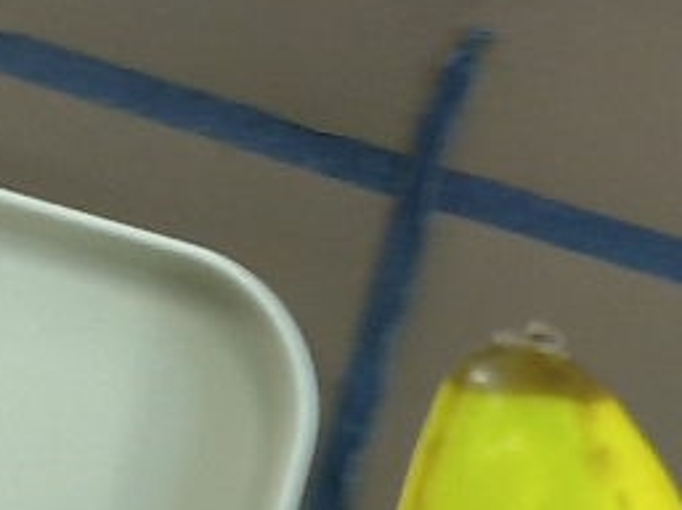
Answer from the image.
Give the depth of the surface at <96, 57> relative to the camera. Give it in centimetres. Reply in plain English. From where the picture was taken, the surface at <96, 57> is about 28.5 centimeters away.
How much is the distance from the surface at <638, 43> to the surface at <452, 410>, in centimetres? Reply in plain English. The 3D distance between the surface at <638, 43> and the surface at <452, 410> comes to 14.3 centimeters.
What is the distance between the camera and the surface at <200, 272>, in centimetres? Reply in plain English. The surface at <200, 272> lies at roughly 27.1 centimeters from the camera.
At what distance from the camera does the surface at <545, 479> appear, in centimetres? Reply in plain English. From the look of it, the surface at <545, 479> is 13.9 centimeters from the camera.
